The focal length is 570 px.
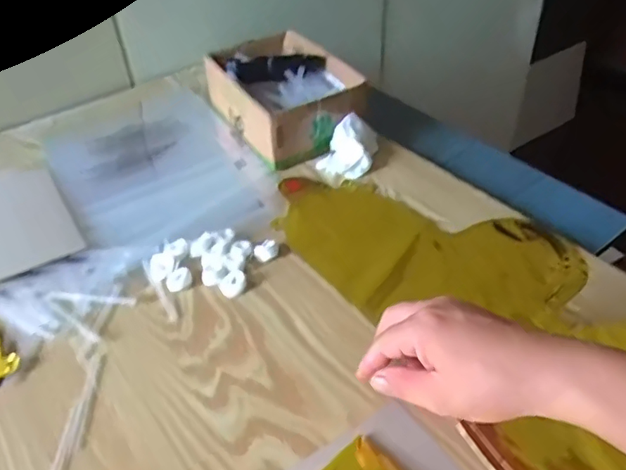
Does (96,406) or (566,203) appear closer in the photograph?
(96,406)

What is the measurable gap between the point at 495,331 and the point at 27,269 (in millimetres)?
421

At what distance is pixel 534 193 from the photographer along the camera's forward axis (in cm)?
61.3

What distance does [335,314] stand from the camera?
0.469 metres

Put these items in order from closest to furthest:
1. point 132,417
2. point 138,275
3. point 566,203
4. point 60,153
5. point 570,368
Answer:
point 570,368 < point 132,417 < point 138,275 < point 566,203 < point 60,153

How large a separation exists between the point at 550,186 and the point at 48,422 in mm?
525

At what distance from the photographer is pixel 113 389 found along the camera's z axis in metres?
0.429

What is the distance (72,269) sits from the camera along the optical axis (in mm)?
521

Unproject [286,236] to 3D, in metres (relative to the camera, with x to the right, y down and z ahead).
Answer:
(-0.025, 0.002, 0.544)

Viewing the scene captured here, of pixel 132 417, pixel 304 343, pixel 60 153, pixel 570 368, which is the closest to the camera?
pixel 570 368

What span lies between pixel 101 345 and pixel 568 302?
0.388 meters

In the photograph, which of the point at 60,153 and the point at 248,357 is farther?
the point at 60,153

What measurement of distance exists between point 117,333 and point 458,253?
0.304m

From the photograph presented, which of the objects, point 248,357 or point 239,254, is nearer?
point 248,357

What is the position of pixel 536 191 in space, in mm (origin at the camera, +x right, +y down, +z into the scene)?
(242, -48, 613)

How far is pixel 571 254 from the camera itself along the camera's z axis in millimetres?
507

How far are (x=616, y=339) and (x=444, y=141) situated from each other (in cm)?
33.5

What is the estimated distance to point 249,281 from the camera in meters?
0.504

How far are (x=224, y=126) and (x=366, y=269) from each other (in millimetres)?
293

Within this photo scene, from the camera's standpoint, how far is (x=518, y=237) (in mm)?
533

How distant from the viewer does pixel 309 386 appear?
1.376ft

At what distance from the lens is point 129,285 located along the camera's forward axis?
0.505m

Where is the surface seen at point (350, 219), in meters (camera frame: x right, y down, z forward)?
(0.037, -0.015, 0.550)
